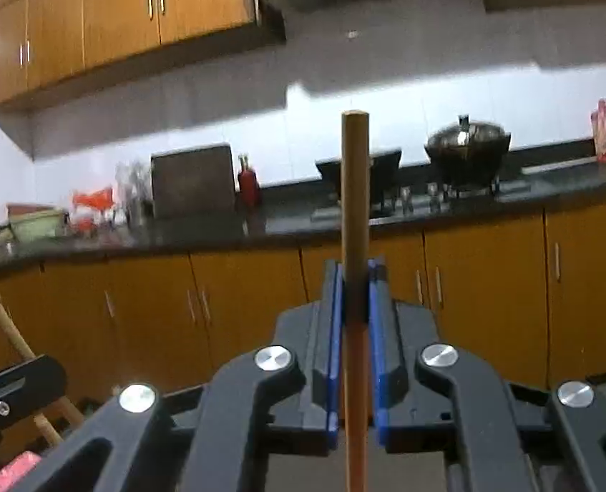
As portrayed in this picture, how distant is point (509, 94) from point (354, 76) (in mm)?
666

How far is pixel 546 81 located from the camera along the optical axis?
1.546m

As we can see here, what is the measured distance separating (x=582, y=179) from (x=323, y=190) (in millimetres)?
1044

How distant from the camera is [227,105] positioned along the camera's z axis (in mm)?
1882

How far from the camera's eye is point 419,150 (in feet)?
5.694

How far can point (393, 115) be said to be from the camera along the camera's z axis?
1.728 metres

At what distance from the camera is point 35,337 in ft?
5.059

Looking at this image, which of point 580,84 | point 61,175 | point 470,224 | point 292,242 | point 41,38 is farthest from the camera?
point 61,175

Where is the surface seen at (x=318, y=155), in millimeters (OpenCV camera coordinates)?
(62, -382, 1837)

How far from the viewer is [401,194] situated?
1.442m

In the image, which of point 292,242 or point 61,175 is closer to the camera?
point 292,242

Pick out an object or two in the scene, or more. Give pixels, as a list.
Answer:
- thin wooden chopstick [355, 199]

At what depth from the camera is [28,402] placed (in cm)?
14.0

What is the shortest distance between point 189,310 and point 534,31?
176.2 centimetres

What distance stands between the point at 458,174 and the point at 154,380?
1.374m

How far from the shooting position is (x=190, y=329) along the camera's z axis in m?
1.508

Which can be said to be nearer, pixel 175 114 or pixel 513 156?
pixel 513 156

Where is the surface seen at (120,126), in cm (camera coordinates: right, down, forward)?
(-93.7, -56.4, 203.3)
